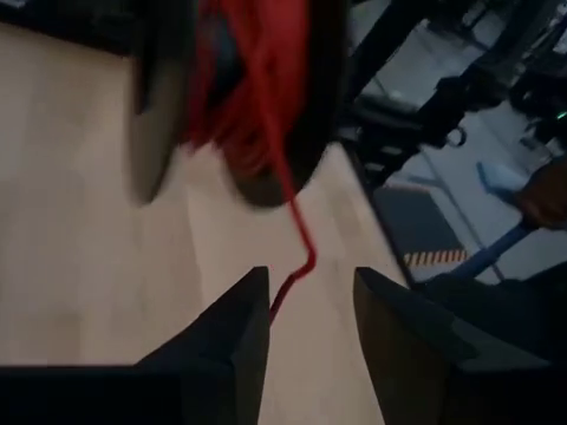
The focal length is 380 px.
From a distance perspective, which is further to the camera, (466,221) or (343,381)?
(466,221)

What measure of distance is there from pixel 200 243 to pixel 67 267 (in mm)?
101

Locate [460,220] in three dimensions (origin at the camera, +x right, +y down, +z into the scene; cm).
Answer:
(107.0, 4.7, 232.9)

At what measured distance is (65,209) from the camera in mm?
273

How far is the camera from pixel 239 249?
33.6cm

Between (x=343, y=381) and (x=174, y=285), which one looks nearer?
(x=174, y=285)

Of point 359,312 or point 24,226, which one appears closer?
point 359,312

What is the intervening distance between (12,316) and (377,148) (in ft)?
1.865

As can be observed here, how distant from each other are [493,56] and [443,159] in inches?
91.58

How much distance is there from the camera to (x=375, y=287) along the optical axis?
0.088 m

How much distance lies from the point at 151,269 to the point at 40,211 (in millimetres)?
86

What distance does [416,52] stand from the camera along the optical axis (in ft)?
12.395

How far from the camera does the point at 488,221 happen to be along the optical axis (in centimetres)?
252.9

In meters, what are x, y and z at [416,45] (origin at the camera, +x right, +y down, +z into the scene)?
(1.350, -1.699, 3.903)

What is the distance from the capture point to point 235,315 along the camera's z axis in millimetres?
73

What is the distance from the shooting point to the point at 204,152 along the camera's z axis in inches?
15.13

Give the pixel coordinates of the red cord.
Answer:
(310, 259)

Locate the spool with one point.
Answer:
(239, 96)

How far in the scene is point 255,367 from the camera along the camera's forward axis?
0.083m
